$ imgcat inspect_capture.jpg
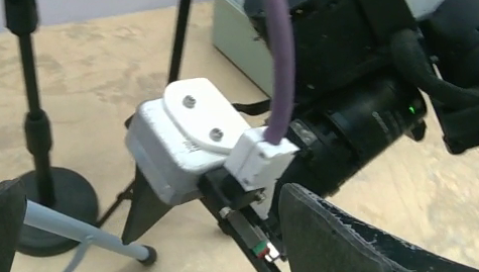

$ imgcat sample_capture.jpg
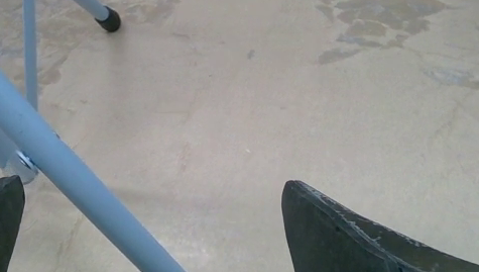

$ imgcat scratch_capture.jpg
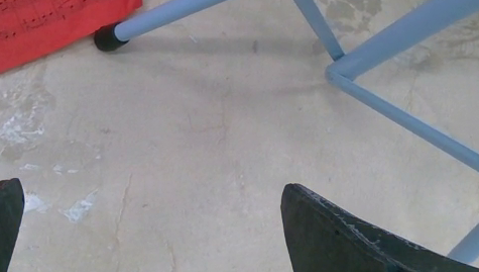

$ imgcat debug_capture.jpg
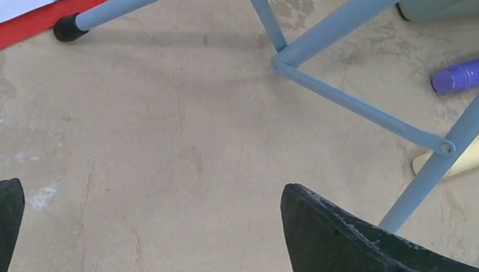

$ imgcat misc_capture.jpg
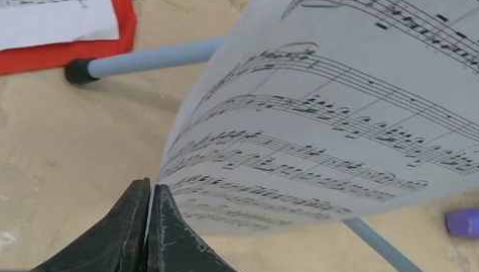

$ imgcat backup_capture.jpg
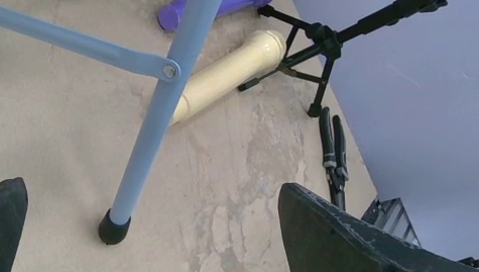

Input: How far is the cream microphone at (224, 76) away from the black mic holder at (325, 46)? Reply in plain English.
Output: Between the cream microphone at (224, 76) and the black mic holder at (325, 46), the distance is 0.154 meters.
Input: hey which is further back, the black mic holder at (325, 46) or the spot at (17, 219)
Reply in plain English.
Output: Of the pair the black mic holder at (325, 46) and the spot at (17, 219), the one farther out is the black mic holder at (325, 46).
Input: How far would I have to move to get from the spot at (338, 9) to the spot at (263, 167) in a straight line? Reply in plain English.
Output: From the spot at (338, 9) to the spot at (263, 167) it is 0.379 meters.
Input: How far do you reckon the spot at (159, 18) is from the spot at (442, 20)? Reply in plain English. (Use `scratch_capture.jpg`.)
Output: The actual distance between the spot at (159, 18) and the spot at (442, 20) is close to 0.165 meters.
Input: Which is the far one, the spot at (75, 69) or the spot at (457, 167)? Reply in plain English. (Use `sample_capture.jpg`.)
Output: Of the spot at (75, 69) and the spot at (457, 167), the more distant from the viewpoint is the spot at (75, 69).
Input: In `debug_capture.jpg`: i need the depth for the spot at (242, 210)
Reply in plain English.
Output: The distance from the camera to the spot at (242, 210) is 0.366 meters.
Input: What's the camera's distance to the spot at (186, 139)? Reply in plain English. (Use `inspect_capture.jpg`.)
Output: The picture puts the spot at (186, 139) at a depth of 0.173 meters.
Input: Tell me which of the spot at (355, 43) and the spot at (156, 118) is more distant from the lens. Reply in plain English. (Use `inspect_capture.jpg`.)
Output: As for the spot at (355, 43) and the spot at (156, 118), the farther away is the spot at (355, 43).
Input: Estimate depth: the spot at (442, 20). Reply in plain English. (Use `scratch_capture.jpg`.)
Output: The depth of the spot at (442, 20) is 0.257 meters.
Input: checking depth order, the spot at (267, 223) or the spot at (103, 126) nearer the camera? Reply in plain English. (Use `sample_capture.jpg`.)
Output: Of the spot at (267, 223) and the spot at (103, 126), the lower depth value goes to the spot at (267, 223).
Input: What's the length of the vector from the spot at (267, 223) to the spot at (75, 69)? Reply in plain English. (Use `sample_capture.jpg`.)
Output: The Euclidean distance from the spot at (267, 223) to the spot at (75, 69) measures 0.222 meters.
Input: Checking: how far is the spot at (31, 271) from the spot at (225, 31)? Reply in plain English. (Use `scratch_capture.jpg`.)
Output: As the crow flies, the spot at (31, 271) to the spot at (225, 31) is 0.236 meters.
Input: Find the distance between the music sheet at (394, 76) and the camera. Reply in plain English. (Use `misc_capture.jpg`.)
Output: The distance between the lens and the music sheet at (394, 76) is 0.147 meters.
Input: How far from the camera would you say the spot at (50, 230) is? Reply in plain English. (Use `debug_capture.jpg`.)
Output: The camera sees the spot at (50, 230) at a depth of 0.289 meters.
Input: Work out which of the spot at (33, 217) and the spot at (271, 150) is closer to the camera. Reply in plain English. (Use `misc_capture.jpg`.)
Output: Between the spot at (271, 150) and the spot at (33, 217), the nearer to the camera turns out to be the spot at (271, 150).
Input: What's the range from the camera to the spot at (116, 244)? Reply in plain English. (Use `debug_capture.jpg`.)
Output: In camera coordinates, the spot at (116, 244) has a depth of 0.310 meters.
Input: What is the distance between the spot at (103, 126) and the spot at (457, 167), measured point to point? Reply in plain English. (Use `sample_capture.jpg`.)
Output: The spot at (103, 126) and the spot at (457, 167) are 0.242 meters apart.
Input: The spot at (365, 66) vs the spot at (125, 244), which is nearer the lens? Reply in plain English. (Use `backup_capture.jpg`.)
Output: Of the spot at (365, 66) and the spot at (125, 244), nearest the camera position is the spot at (125, 244).
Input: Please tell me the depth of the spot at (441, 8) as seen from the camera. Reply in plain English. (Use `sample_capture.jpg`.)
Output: Looking through the camera, the spot at (441, 8) is about 0.369 meters away.
